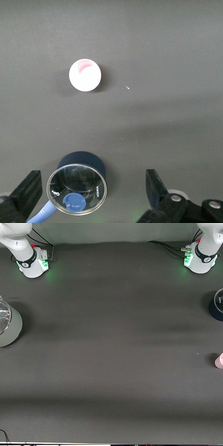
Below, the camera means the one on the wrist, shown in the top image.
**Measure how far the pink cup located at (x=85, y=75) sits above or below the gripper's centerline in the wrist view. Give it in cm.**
13.9 cm up

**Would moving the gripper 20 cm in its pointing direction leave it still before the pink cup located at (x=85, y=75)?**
Yes

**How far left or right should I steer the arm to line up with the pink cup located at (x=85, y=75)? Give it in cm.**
4.7 cm left

